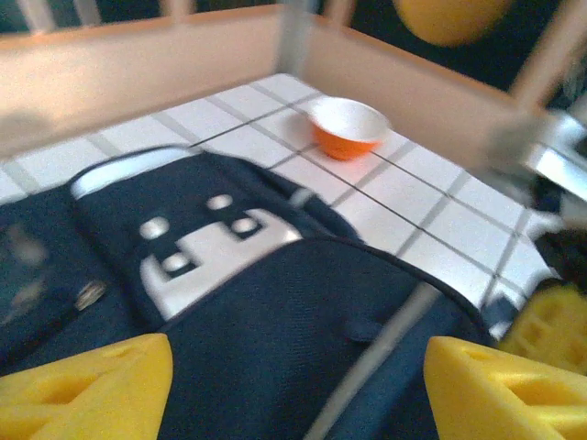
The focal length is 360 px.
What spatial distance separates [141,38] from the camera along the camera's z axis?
0.50m

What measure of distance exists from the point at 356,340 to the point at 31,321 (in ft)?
0.61

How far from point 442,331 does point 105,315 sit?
18.9cm

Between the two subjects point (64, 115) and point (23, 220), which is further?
point (64, 115)

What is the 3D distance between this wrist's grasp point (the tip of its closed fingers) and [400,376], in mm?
90

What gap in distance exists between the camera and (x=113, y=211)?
0.930 feet

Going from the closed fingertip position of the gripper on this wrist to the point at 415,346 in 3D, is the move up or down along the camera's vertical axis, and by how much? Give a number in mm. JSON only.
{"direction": "down", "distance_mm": 24}

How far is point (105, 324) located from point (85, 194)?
0.421 ft

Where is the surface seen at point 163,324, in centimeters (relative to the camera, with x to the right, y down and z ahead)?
(-7.5, 6.0, 21.2)

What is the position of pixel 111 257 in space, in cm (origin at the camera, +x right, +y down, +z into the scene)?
(-12.5, 2.4, 25.0)

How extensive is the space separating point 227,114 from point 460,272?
0.41 metres

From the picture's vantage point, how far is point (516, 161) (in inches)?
5.20

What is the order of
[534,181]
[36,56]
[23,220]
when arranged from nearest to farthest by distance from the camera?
[534,181], [23,220], [36,56]

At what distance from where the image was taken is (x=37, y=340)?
0.20 meters

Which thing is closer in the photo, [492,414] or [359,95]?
[492,414]

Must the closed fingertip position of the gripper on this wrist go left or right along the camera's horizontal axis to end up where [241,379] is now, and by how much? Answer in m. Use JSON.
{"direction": "left", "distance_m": 0.029}

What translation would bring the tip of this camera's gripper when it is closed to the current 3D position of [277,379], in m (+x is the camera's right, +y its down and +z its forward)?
(-0.009, 0.050, 0.100)

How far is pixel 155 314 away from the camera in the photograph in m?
0.22

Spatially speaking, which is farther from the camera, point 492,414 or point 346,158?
point 346,158

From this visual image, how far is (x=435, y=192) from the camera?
518 mm

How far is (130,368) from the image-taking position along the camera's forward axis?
72 mm

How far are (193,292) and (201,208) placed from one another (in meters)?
0.08

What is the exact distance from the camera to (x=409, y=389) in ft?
0.54

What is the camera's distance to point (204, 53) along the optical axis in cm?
59.6

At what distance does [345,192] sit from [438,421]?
405 mm

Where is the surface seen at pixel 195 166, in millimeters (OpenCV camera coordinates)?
(-90, -52, 341)

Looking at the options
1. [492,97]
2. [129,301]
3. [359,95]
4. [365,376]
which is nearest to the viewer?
[365,376]
